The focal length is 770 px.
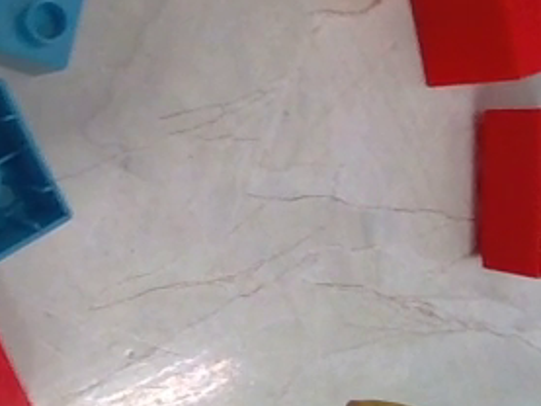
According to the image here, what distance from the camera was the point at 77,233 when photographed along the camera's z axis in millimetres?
176

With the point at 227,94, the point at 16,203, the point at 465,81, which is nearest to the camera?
the point at 16,203

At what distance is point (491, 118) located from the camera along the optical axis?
24.3cm

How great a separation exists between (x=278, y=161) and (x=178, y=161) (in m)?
0.030

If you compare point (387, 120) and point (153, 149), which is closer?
point (153, 149)

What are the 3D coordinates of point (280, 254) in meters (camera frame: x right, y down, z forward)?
(0.002, 0.014, 0.210)

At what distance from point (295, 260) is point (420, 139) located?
0.182 ft

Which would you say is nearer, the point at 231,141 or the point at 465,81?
the point at 231,141

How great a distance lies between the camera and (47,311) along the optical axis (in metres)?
0.174

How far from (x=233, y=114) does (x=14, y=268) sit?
68 mm

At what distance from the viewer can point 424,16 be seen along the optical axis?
8.94 inches

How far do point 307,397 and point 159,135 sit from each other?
85mm

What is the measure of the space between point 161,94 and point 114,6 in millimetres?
24

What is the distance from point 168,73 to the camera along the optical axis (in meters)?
0.187

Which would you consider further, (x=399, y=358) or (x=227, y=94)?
(x=399, y=358)

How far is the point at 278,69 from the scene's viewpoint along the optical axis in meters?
0.205

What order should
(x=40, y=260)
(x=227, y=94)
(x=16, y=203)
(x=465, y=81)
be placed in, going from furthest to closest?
(x=465, y=81), (x=227, y=94), (x=40, y=260), (x=16, y=203)

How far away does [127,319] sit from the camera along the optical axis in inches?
7.31

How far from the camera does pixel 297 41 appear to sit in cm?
20.8

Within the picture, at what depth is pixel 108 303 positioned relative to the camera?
0.182 m

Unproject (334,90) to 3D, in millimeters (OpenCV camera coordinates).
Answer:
(17, -31, 217)

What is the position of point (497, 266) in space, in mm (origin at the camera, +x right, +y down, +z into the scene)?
(66, 18, 244)

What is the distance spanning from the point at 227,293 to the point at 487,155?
0.312ft
